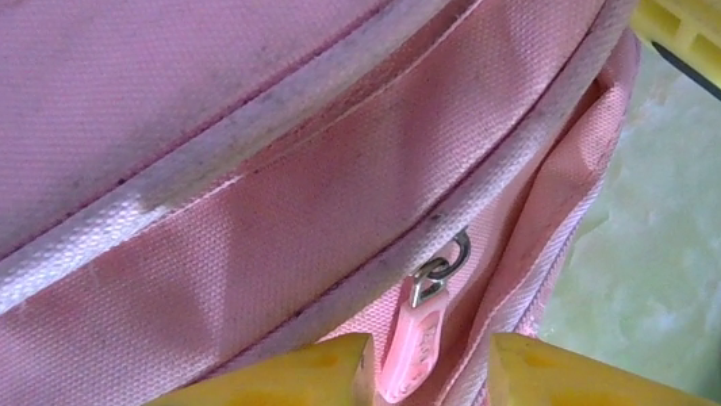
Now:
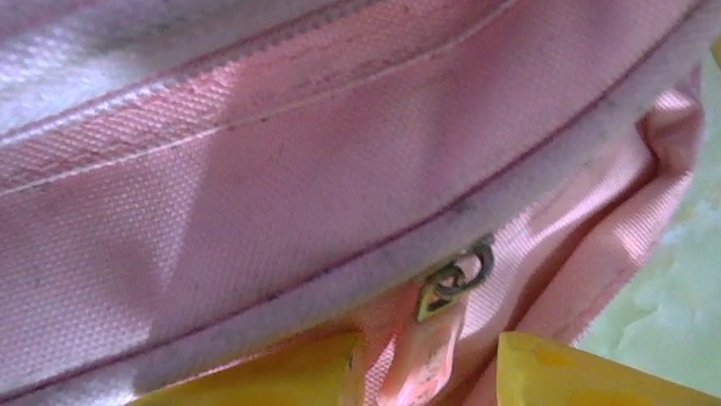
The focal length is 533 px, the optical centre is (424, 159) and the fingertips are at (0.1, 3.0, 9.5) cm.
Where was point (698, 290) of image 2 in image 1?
[650, 190]
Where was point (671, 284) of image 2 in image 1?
[621, 190]
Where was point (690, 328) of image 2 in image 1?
[644, 229]
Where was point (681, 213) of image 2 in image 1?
[627, 117]
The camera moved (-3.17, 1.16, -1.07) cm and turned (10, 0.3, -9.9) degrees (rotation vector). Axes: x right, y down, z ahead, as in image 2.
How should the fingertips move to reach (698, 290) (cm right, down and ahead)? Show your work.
In image 1: (650, 190)
Lens distortion: small
With the camera's turn undone = (650, 190) rotated by (-10, -0.3, 9.9) degrees = (637, 325)
Disparity in x = 637 - 698 = -61 px
Pixels from centre = 637 - 424 = 213 px
Depth = (focal length * move right - pixels from centre * move ahead) / disparity = (533 * (-3.17) - 213 * (-1.07)) / (-61) = (-1689.61 - (-227.91)) / (-61) = -1461.7 / (-61) = 24.0 cm
Right of the camera = (x - centre x) * depth / focal length = (698 - 424) * 24.0 / 533 = 12.3 cm
Down from the camera = (y - centre y) * depth / focal length = (290 - 159) * 24.0 / 533 = 5.9 cm
Offset = (right, down, depth) - fingertips = (12.3, 5.9, 24.0) - (0.1, 3.0, 9.5) = (12.2, 2.9, 14.5) cm
If I closed now, would that point be between the fingertips? no
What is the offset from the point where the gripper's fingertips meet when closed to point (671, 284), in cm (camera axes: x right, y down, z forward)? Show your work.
In image 1: (621, 190)
Lens distortion: small
With the camera's turn undone = (621, 190) rotated by (-10, -0.3, 9.9) degrees = (607, 319)
Disparity in x = 607 - 671 = -64 px
Pixels from centre = 607 - 424 = 183 px
Depth = (focal length * move right - pixels from centre * move ahead) / disparity = (533 * (-3.17) - 183 * (-1.07)) / (-64) = (-1689.61 - (-195.81)) / (-64) = -1493.8 / (-64) = 23.3 cm
Right of the camera = (x - centre x) * depth / focal length = (671 - 424) * 23.3 / 533 = 10.8 cm
Down from the camera = (y - centre y) * depth / focal length = (284 - 159) * 23.3 / 533 = 5.5 cm
Offset = (right, down, depth) - fingertips = (10.8, 5.5, 23.3) - (0.1, 3.0, 9.5) = (10.7, 2.5, 13.8) cm
If I closed now, would that point be between the fingertips? no
